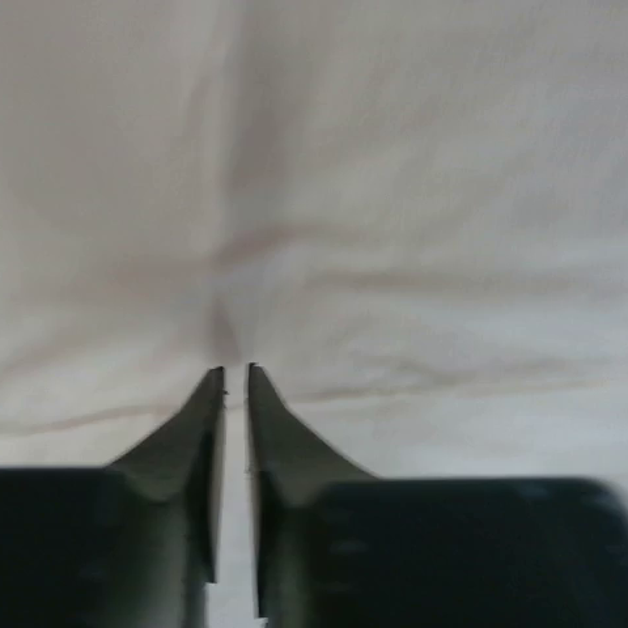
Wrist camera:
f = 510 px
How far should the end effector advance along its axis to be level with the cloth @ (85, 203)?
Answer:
34 mm
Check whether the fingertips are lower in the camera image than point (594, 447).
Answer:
no
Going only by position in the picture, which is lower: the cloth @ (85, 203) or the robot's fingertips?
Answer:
the robot's fingertips
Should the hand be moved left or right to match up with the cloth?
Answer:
left
